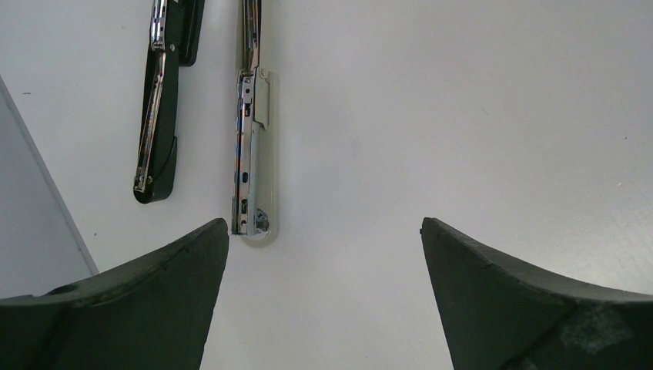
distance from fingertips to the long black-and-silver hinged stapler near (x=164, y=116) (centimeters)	23
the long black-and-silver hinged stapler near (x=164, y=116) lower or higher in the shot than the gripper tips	higher
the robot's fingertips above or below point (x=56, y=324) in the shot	above
